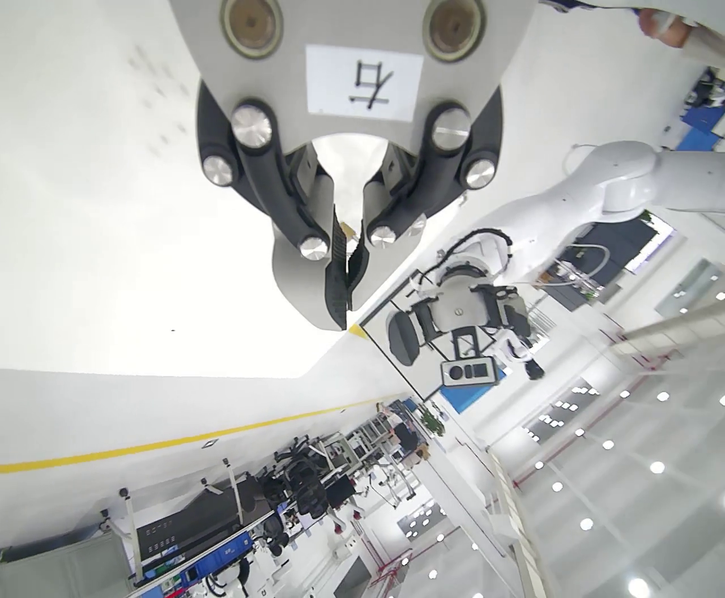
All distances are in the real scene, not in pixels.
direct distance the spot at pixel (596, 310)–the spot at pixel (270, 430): 21.6 ft
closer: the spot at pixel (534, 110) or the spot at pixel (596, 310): the spot at pixel (534, 110)
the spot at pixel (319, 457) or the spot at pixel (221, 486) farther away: the spot at pixel (319, 457)
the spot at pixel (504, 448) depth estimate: 19.0 ft
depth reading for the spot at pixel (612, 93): 7.3 ft
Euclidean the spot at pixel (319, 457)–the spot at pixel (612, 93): 19.8 ft
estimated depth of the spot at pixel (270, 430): 10.4 ft
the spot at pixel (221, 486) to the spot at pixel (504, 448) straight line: 18.4 ft
